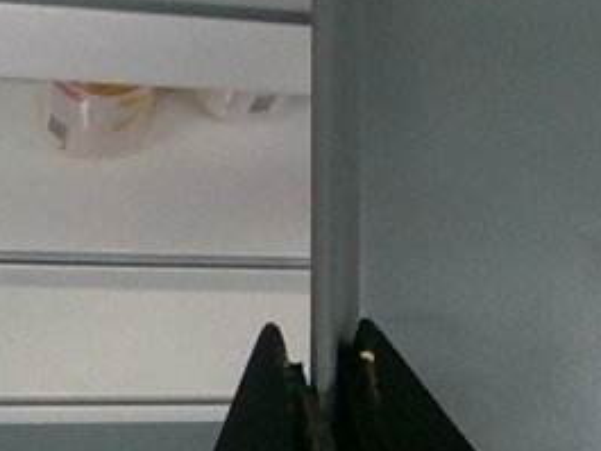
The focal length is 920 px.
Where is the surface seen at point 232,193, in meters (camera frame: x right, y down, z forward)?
(-0.042, -0.020, 0.554)

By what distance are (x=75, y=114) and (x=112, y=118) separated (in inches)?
1.06

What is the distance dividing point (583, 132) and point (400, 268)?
3.1 centimetres

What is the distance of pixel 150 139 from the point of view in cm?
54.5

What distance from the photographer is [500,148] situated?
0.377 ft

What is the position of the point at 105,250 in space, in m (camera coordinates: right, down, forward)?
(-0.114, 0.014, 0.528)

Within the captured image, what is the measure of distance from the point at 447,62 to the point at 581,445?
0.159 ft

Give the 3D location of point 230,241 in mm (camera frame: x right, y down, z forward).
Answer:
(-43, 9, 547)

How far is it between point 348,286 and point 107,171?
0.457 meters

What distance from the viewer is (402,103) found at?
11.3 cm

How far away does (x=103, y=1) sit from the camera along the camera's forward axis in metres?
0.249

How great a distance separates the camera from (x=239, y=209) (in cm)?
55.3

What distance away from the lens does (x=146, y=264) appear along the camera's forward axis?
540 mm

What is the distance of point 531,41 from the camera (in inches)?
4.67

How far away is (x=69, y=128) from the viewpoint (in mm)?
525

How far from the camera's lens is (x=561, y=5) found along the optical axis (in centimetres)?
12.1
